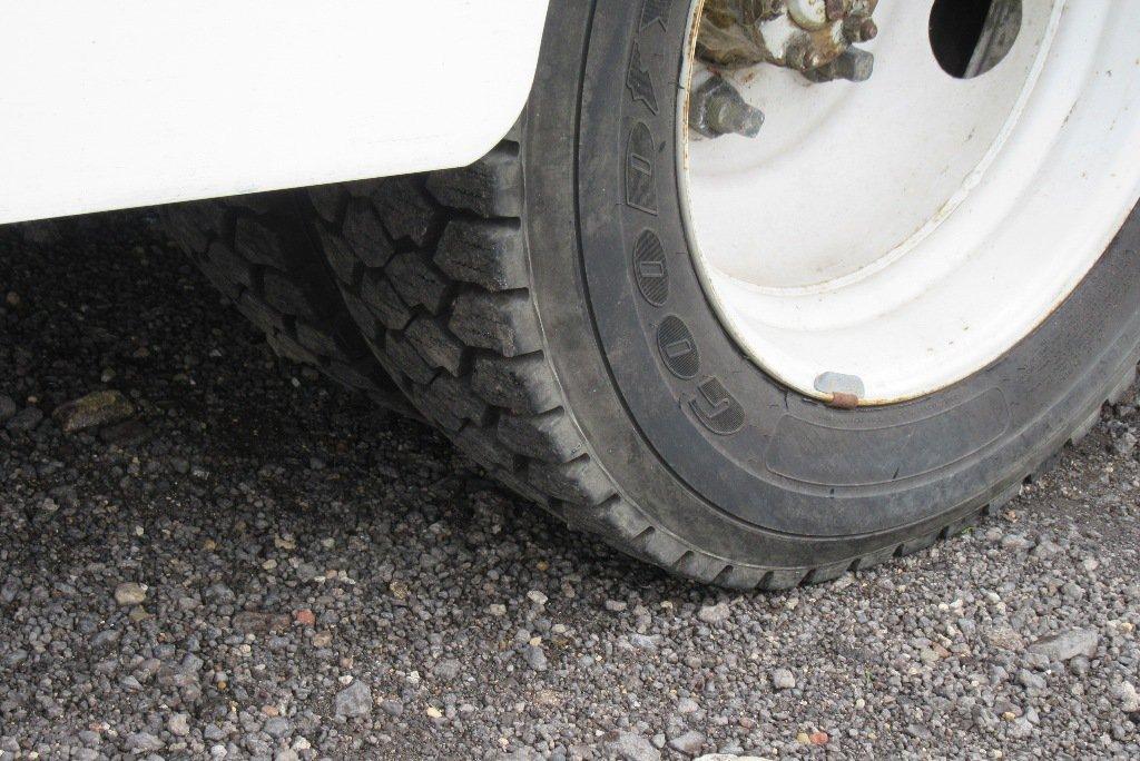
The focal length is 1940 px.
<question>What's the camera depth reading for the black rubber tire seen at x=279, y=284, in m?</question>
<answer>1.88m</answer>
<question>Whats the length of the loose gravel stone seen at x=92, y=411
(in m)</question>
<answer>0.09m</answer>
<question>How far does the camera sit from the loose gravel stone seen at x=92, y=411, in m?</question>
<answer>2.04m</answer>
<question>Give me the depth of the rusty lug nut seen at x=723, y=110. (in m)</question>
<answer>1.93m</answer>
